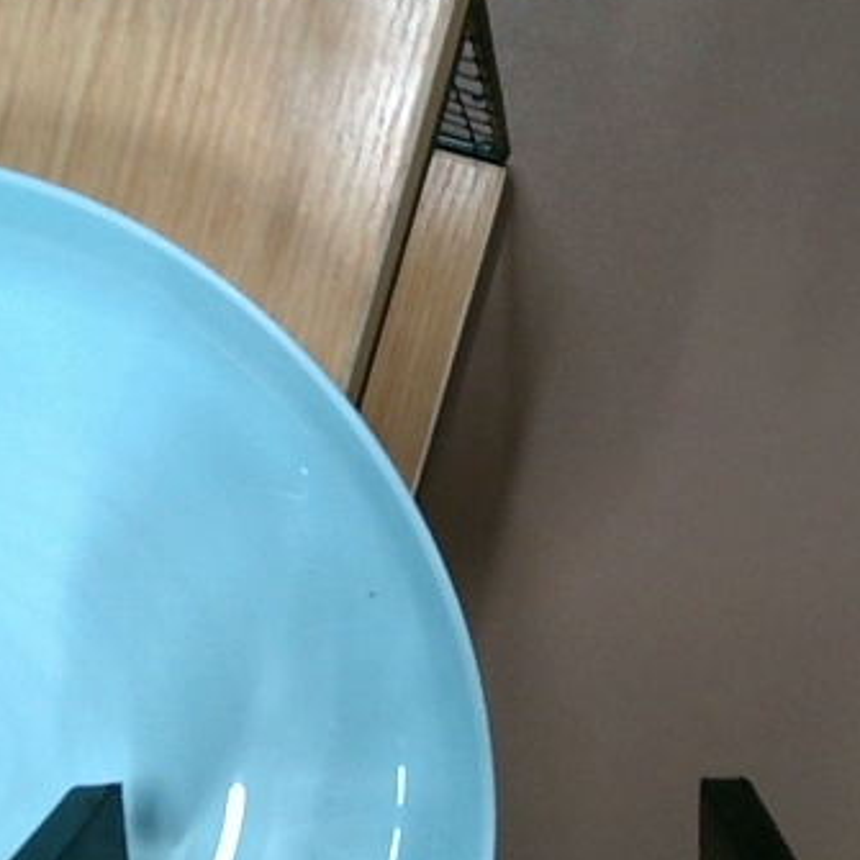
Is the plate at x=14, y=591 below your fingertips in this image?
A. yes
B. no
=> B
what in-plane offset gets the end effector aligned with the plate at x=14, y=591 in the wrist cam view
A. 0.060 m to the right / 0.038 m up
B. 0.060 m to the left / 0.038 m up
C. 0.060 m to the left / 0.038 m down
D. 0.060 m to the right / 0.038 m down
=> B
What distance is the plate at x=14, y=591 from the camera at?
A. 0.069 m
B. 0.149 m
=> B
